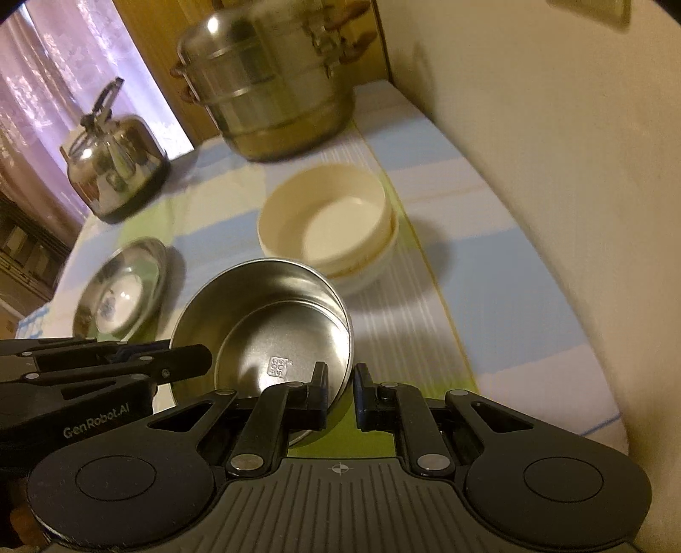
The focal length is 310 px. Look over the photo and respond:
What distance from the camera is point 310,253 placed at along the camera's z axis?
0.307 metres

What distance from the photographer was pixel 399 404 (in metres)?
0.086

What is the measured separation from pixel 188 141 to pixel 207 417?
778 mm

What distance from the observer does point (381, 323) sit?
0.946ft

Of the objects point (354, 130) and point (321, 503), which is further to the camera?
point (354, 130)

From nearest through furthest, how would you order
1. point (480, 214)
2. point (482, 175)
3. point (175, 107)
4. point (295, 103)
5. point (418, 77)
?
point (480, 214)
point (482, 175)
point (295, 103)
point (418, 77)
point (175, 107)

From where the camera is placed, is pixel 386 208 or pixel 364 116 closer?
pixel 386 208

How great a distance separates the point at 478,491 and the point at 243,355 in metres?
0.165

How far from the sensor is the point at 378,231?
0.782ft

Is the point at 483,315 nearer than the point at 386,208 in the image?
No

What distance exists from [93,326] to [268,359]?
1.310 ft

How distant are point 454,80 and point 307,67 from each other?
0.673ft

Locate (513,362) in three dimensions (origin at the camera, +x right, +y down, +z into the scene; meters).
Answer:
(0.146, 0.058, 0.234)

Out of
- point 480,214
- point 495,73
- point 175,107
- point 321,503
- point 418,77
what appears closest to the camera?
point 321,503

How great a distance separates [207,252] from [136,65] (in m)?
1.401

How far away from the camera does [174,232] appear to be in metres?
0.470

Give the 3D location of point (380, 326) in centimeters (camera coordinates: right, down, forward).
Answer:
(3.8, 3.0, 28.7)

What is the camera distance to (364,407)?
0.311ft

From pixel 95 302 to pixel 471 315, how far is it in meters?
0.537

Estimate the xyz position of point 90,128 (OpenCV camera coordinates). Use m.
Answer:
(-0.525, -0.349, 0.446)

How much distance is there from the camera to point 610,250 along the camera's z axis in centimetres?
17.5

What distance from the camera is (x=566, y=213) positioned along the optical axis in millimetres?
223

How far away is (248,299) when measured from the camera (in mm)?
188
